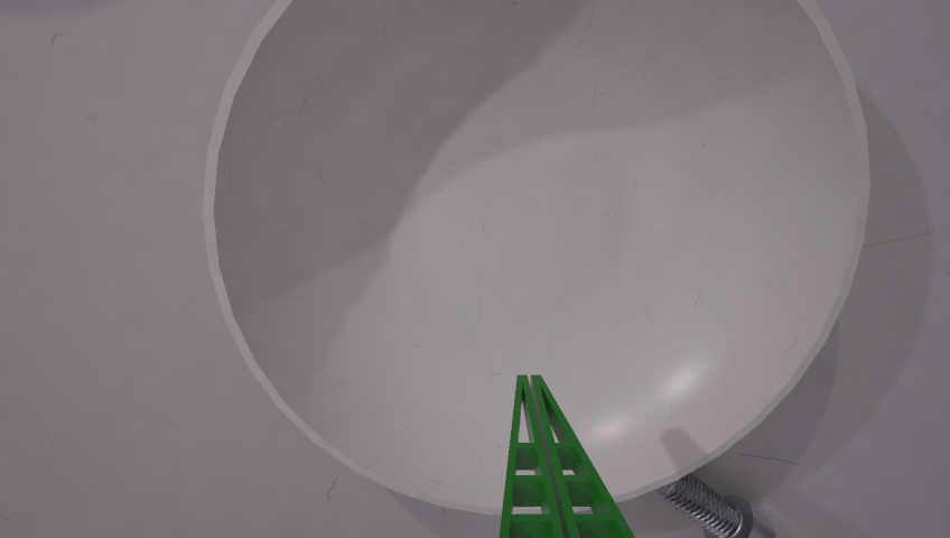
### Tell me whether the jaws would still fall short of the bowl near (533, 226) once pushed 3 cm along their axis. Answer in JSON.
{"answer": true}

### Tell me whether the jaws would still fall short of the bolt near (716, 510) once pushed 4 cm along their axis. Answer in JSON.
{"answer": true}

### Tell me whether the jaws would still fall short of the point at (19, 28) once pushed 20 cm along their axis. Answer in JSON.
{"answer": false}

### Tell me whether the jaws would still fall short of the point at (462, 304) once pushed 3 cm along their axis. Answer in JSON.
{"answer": true}

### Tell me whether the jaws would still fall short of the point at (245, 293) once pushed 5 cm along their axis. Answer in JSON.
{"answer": false}

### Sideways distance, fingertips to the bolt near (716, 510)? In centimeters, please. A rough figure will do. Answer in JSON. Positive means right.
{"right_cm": 9}

